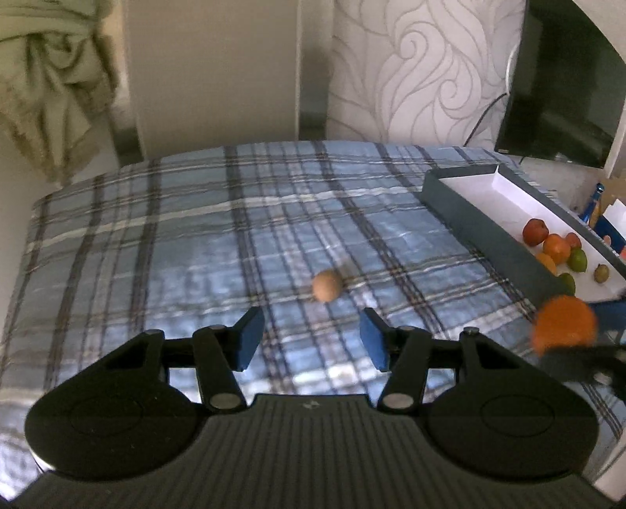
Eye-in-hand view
Prompt: Suppose a tracker confused the two and placed the red fruit seen at (535,232) at the small brown round fruit seen at (327,283)'s location. In the image, is its error toward the left or right?
Response: left

Prompt: Suppose someone mistakenly exchanged the positions of the small brown round fruit seen at (327,283) and the red fruit seen at (535,232). Would the red fruit seen at (535,232) end up on the right or left of the small brown round fruit seen at (327,283) from this camera's view?
Response: left

Prompt: Tapping the blue plaid cloth seen at (175,244) on its right edge sends it which way, away from the centre or toward the centre of the image?
Response: away from the centre

Prompt: Which side of the frame should the arm head for if it wants to touch the blue plaid cloth seen at (175,244): right or left?
Response: left

